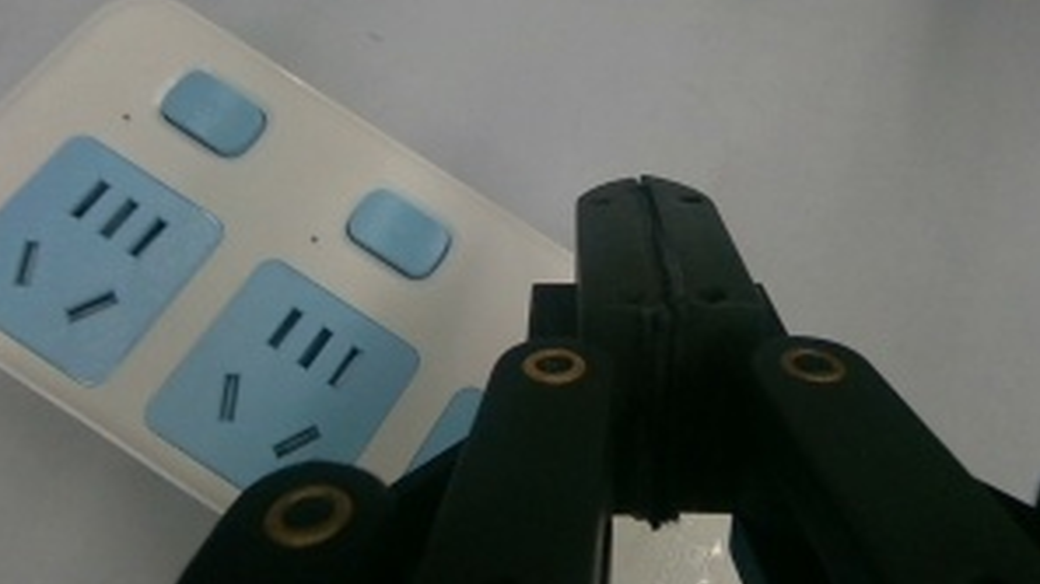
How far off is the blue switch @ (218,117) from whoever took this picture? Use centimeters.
Close to 14 cm.

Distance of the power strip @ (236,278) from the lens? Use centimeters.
Maybe 14 cm.

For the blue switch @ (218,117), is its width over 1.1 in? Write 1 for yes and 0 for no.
0

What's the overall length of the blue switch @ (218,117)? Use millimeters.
It measures roughly 18 mm.

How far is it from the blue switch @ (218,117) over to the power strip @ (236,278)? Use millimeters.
It's about 31 mm.

